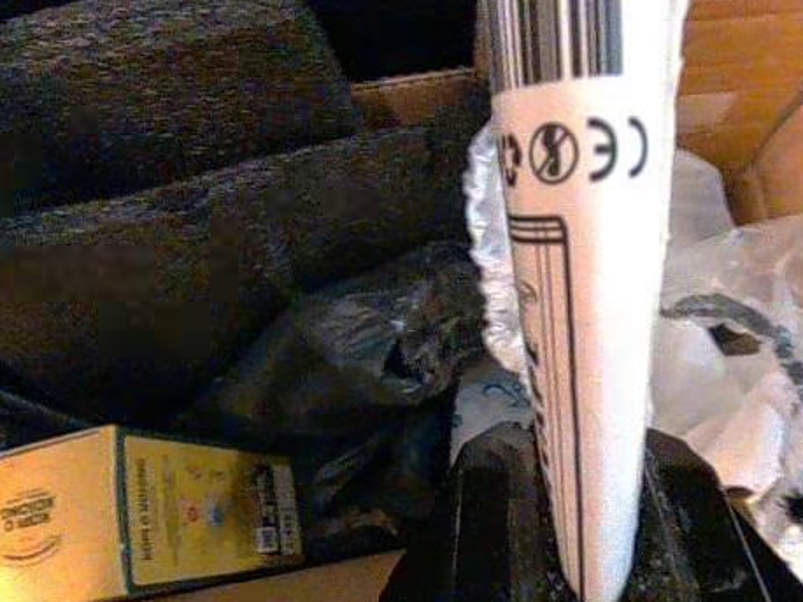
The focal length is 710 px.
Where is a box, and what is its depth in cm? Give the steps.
Location: (107, 513)
Endpoints: (100, 429), (130, 595)
Size in the image = √((130 - 100)² + (595 - 429)²) = 169 px
Physical size ≈ 7.4 cm
Depth = focal length · physical size / size in the image = 710 · 7.4 / 169 = 31.1 cm
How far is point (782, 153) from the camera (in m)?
0.345
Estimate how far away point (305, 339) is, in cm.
28.6
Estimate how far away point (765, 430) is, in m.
0.221
